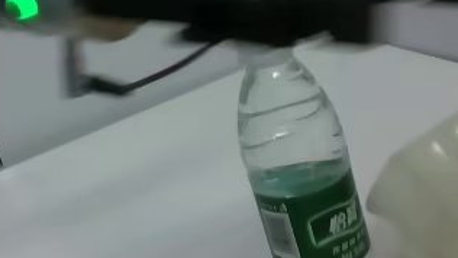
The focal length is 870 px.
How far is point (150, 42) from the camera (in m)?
0.96
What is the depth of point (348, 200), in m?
0.50
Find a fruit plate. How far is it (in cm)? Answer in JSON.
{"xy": [439, 187], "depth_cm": 55.4}
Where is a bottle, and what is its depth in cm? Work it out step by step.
Pixel: (292, 136)
Opposite edges: (255, 189), (350, 165)
Apparent size = sqrt((350 - 255)^2 + (189 - 165)^2) = 98 px
Actual size: about 5.6 cm
Distance = focal length * actual size / apparent size = 870 * 5.6 / 98 = 49.7 cm
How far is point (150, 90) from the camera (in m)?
0.98
